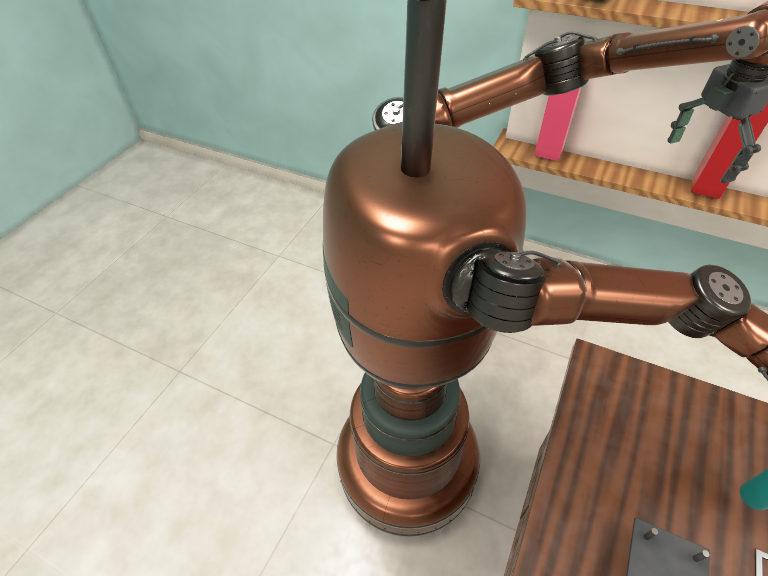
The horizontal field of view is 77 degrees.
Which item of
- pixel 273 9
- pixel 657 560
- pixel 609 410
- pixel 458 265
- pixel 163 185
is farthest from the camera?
pixel 163 185

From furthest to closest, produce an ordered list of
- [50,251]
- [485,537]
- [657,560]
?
1. [50,251]
2. [485,537]
3. [657,560]

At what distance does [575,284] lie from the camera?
28.78 inches

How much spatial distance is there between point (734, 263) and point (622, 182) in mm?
739

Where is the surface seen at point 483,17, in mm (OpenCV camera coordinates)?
(391, -1062, 1904)

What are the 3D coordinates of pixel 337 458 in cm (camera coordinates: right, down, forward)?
(-16.8, 61.5, 174.9)

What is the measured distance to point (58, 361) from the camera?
2.238 metres

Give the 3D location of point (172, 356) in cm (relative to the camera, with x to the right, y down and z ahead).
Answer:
(-97.8, 31.7, 224.1)

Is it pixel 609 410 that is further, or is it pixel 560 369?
pixel 560 369

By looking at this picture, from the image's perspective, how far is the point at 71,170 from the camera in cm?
304.9

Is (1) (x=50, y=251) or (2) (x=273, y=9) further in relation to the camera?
(1) (x=50, y=251)

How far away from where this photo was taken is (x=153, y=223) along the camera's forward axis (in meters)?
2.850

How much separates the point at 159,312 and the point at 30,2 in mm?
1795

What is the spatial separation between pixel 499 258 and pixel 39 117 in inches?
122.29

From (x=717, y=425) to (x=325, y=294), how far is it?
5.641 feet

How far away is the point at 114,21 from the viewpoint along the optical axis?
2.793 metres

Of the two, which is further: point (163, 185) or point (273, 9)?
point (163, 185)

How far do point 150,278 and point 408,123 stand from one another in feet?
7.290

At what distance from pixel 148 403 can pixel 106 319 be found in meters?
0.580

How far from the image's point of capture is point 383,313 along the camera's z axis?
2.787 feet

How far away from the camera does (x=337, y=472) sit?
1.874m

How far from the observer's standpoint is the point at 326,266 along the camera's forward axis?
949 mm

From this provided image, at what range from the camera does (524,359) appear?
7.166 ft
